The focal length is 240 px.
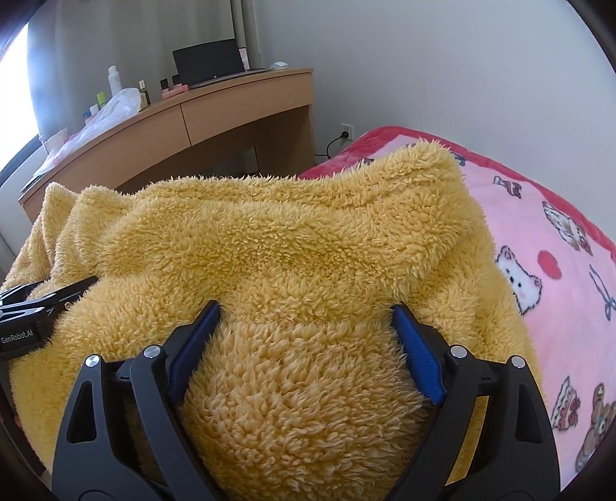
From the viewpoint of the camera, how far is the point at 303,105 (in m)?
0.870

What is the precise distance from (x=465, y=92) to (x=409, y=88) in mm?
267

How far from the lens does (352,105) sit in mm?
1085

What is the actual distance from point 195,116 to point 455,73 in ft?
3.235

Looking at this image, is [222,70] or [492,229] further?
[222,70]

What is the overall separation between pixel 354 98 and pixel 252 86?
0.656m

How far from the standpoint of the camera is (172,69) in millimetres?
862

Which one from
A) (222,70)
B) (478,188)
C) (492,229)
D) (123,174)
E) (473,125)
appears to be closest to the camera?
(492,229)

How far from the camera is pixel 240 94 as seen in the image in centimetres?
61.2

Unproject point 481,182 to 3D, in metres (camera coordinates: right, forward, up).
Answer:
(0.427, 0.434, 0.145)

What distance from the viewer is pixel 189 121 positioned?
1.815 feet

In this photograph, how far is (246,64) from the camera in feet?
2.999

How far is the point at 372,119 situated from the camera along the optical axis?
3.466ft

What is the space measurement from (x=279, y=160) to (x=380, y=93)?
0.659 m

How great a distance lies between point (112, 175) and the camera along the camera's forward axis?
0.456m

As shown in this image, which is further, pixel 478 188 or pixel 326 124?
pixel 326 124

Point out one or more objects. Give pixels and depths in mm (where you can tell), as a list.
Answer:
- laptop (210, 62): 770 mm
- pink blanket (546, 246)

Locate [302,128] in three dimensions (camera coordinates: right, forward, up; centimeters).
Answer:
(-0.7, 98.2, 51.8)
